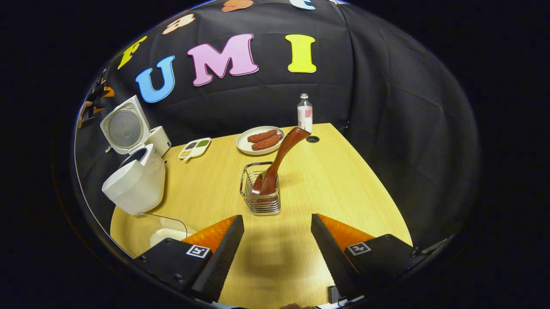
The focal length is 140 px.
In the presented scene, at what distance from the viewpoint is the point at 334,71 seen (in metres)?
0.582

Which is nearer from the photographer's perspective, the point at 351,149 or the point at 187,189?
the point at 187,189

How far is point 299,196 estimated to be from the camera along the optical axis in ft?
1.054

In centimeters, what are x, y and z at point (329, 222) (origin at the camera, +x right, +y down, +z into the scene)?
(5.1, 7.0, 11.2)

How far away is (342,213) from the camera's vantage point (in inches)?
10.30

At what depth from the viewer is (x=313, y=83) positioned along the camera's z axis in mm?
630

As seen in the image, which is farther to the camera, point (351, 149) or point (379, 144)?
point (379, 144)

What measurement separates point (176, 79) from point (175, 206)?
0.698 m

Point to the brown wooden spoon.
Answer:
(281, 156)

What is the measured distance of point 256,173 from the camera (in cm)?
33.4

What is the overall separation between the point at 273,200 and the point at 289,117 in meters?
0.615

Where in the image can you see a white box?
(159, 139)

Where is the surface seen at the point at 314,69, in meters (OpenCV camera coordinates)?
(0.206, -0.543, 0.574)

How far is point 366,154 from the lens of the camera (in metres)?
0.743

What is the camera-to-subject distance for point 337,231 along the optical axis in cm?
9.4

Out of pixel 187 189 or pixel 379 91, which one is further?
pixel 379 91

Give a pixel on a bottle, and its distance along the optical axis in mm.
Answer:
[304, 113], 495 mm

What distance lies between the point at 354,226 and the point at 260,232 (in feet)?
0.667

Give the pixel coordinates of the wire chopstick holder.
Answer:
(261, 197)

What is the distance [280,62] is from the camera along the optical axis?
20.95 inches

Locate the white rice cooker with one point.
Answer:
[135,185]

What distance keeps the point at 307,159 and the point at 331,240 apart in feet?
1.195
